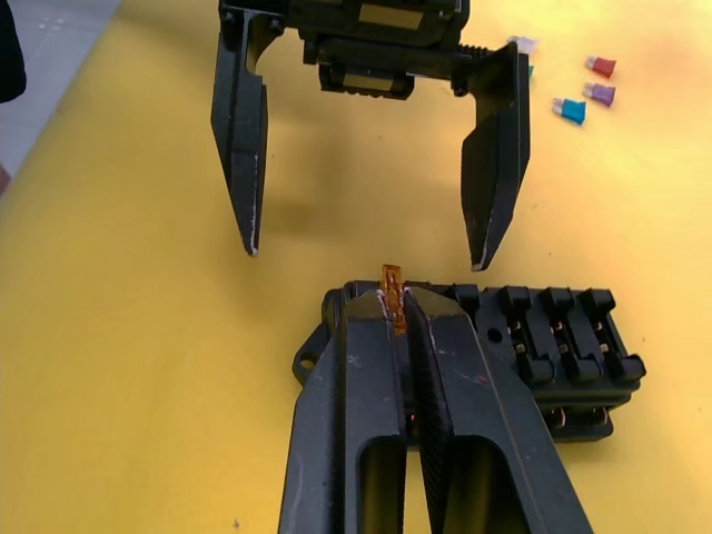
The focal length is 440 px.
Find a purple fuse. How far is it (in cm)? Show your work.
Pixel: (596, 91)
Opposite edges: (584, 91), (613, 97)
Size in the image = sqrt((613 - 584)^2 + (97 - 91)^2) = 30 px
Real size ≈ 1.8 cm
Distance from the camera = focal length * real size / size in the image = 440 * 1.8 / 30 = 26.4 cm
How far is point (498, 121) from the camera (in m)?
0.14
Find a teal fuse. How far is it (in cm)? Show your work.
Pixel: (572, 110)
Opposite edges: (553, 107), (584, 114)
Size in the image = sqrt((584 - 553)^2 + (114 - 107)^2) = 32 px
Real size ≈ 1.9 cm
Distance from the camera = focal length * real size / size in the image = 440 * 1.9 / 32 = 26.1 cm
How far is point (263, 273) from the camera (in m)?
0.16
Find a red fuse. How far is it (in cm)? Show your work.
Pixel: (602, 66)
Opposite edges: (587, 63), (613, 69)
Size in the image = sqrt((613 - 587)^2 + (69 - 63)^2) = 27 px
Real size ≈ 1.7 cm
Distance from the camera = focal length * real size / size in the image = 440 * 1.7 / 27 = 27.7 cm
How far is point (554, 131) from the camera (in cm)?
24.8
